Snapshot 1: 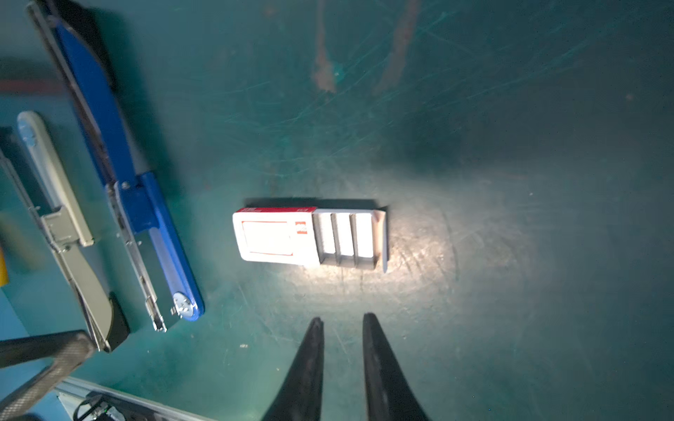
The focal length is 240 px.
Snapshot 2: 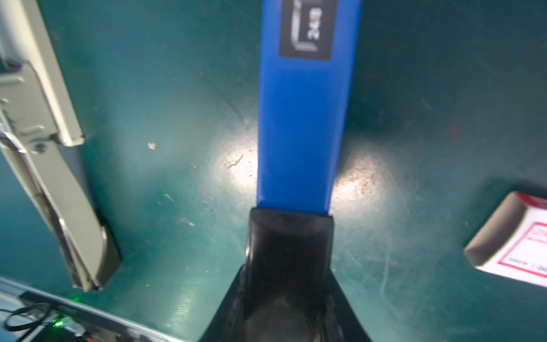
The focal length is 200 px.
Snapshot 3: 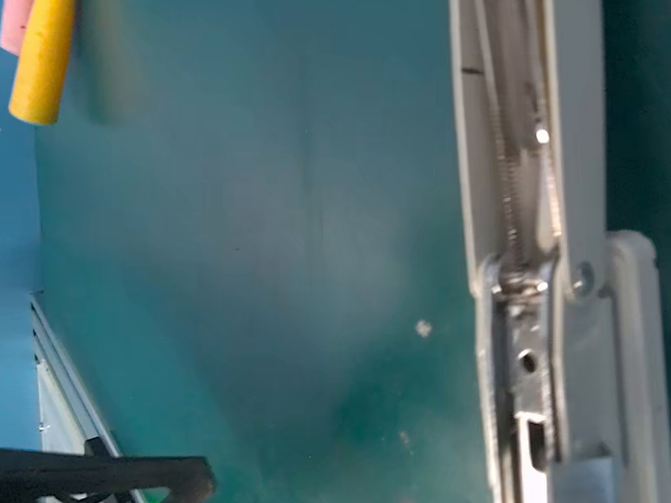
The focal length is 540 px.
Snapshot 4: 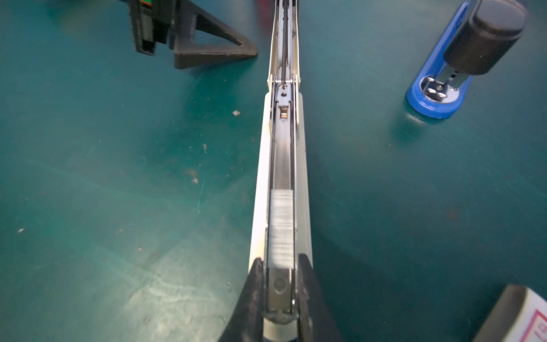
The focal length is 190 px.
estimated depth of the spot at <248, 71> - 18.9 centimetres.
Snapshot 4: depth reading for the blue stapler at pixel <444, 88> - 14.6 centimetres.
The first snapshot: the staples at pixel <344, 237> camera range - 16.3 centimetres.
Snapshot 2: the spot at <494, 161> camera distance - 8.9 centimetres.
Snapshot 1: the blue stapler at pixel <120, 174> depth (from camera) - 20.3 centimetres.
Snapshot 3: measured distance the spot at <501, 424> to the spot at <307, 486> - 15.0 centimetres.
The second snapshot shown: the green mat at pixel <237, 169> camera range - 12.7 centimetres.
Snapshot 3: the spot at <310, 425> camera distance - 22.8 centimetres.
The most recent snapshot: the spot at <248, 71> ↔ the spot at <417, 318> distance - 20.6 centimetres.
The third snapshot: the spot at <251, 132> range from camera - 24.0 centimetres.
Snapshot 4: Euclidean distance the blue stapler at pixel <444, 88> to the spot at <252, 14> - 21.2 centimetres.
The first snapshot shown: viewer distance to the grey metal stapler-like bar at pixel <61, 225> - 27.8 centimetres.
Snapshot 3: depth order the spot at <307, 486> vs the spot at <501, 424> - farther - The spot at <307, 486>.
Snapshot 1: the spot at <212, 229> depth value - 21.8 centimetres.
